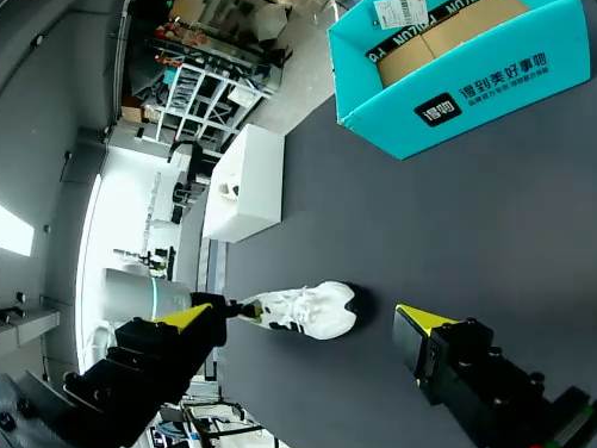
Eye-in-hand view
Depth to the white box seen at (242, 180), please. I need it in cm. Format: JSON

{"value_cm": 68.0}

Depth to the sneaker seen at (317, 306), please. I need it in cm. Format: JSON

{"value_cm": 41.7}

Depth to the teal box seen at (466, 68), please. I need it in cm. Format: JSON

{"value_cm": 19.8}

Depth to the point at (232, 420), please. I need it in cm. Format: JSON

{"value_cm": 256.2}

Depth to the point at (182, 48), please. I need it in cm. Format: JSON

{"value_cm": 235.5}

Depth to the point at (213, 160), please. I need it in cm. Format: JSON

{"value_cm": 395.5}

